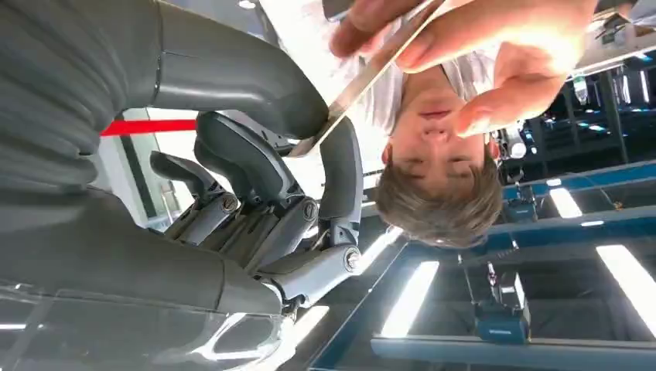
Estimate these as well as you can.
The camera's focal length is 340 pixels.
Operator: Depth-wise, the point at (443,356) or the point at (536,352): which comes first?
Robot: the point at (536,352)
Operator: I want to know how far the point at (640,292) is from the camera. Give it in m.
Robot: 2.26 m
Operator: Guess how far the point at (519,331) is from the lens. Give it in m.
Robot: 1.92 m
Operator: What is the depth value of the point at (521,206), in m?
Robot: 4.11 m
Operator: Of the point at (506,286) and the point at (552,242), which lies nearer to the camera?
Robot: the point at (506,286)
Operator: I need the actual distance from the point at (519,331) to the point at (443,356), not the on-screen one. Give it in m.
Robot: 0.66 m
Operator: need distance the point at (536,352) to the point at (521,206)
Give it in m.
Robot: 2.46 m
